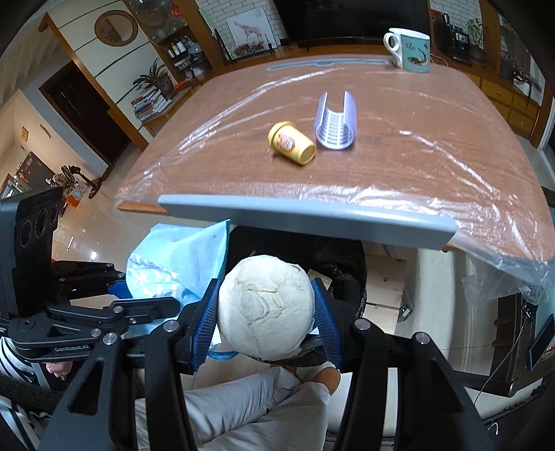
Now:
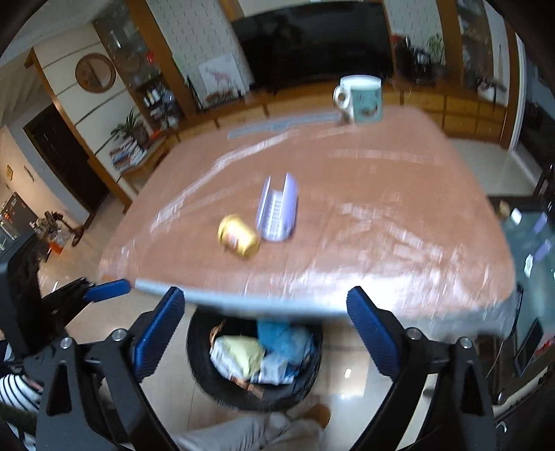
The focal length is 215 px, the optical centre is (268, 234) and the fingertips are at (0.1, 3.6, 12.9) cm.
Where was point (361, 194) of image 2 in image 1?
[418, 126]
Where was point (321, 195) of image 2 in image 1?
[378, 119]
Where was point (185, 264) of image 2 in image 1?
[223, 176]
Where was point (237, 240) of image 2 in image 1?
[293, 141]
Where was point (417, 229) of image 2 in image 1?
[476, 167]
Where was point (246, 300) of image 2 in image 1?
[306, 204]
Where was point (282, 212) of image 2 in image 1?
[345, 120]
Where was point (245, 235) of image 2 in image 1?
[302, 138]
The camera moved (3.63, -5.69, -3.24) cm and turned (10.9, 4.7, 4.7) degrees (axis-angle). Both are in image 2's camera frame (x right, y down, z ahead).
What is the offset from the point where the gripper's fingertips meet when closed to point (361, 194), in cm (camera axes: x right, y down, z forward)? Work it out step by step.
In image 1: (418, 126)
Lens distortion: too large to triangulate
Estimated depth ≈ 25.7 cm
Right of the camera ≈ 12.1 cm
Down from the camera ≈ -5.1 cm
From the fingertips = (right, down, depth) - fingertips = (12.1, -5.1, 25.7) - (0.1, 3.6, 12.9) = (12.0, -8.7, 12.8) cm
Between the fingers? no
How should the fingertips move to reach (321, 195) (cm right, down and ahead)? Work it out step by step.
In image 1: (378, 119)
Lens distortion: too large to triangulate
Estimated depth ≈ 27.6 cm
Right of the camera ≈ 7.0 cm
Down from the camera ≈ -5.1 cm
From the fingertips = (right, down, depth) - fingertips = (7.0, -5.1, 27.6) - (0.1, 3.6, 12.9) = (6.9, -8.7, 14.7) cm
Between the fingers? no
